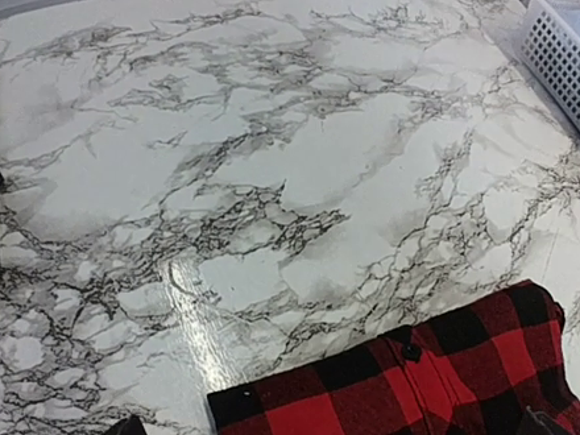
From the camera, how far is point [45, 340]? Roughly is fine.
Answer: 0.25 meters
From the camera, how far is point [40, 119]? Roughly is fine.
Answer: 0.32 meters
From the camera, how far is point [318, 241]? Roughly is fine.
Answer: 0.33 meters
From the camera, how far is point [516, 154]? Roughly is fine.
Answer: 0.44 meters
